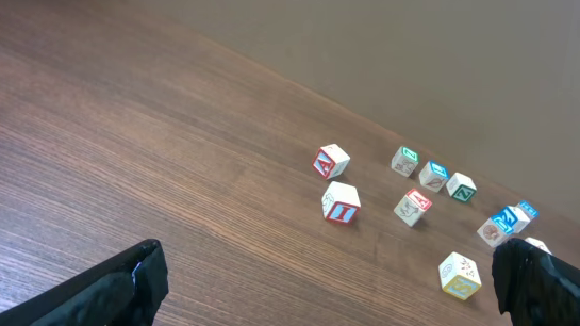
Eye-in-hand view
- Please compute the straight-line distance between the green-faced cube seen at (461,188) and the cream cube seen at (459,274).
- 20.1 cm
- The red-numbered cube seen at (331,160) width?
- 3.6 cm
